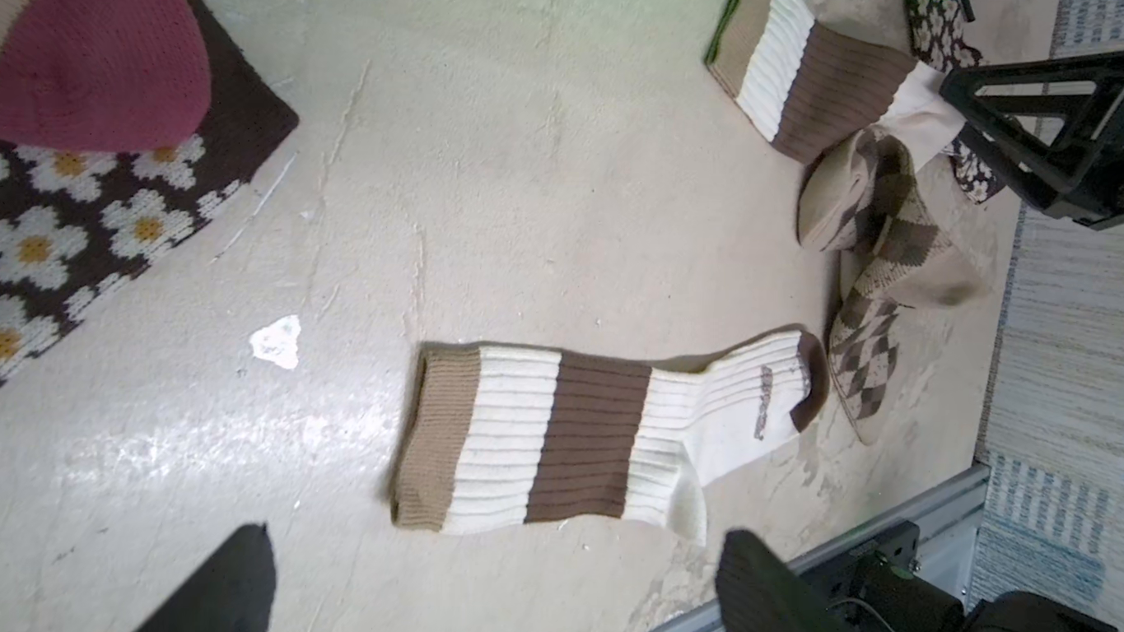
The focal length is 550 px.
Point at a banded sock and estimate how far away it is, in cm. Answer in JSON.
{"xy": [814, 82], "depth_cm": 31.9}
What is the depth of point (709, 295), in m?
0.303
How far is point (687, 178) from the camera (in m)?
0.281
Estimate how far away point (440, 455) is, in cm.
22.2
